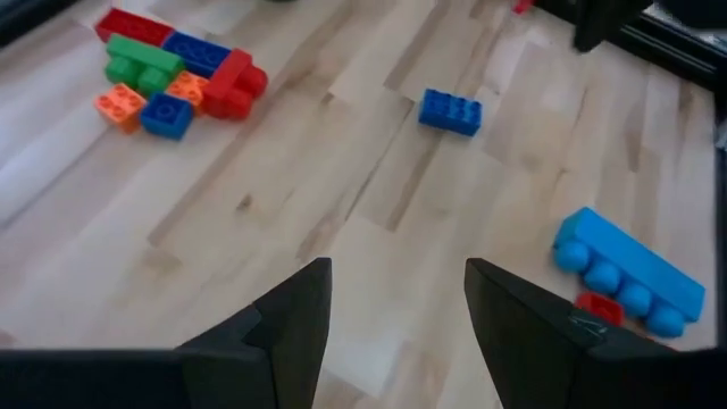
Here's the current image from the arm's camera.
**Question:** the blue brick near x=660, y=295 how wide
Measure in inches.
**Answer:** ~2.0 inches

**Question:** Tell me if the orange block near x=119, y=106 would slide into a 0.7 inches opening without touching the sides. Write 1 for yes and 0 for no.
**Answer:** 0

